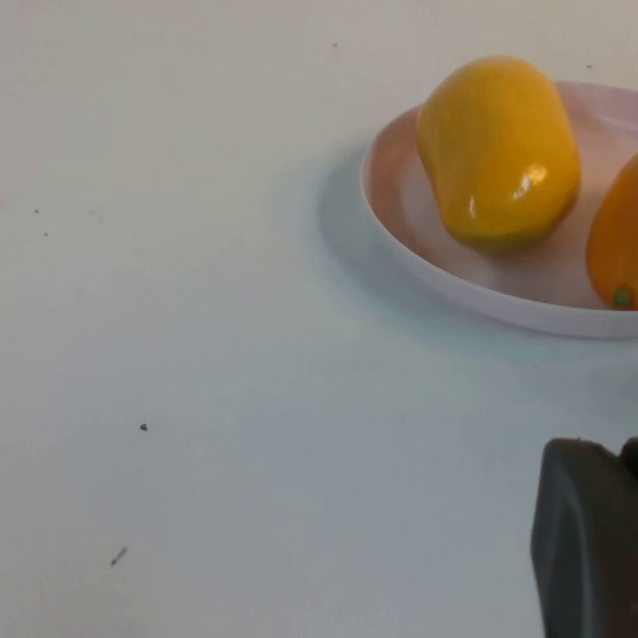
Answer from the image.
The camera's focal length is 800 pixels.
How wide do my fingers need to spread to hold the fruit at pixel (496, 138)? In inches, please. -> About 2.2 in.
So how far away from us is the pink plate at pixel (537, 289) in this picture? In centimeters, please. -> 32.2 cm or so.
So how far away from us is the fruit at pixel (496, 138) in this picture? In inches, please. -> The depth is 11.9 in.
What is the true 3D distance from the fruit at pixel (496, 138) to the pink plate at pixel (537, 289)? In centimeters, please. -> Just about 6.2 cm.
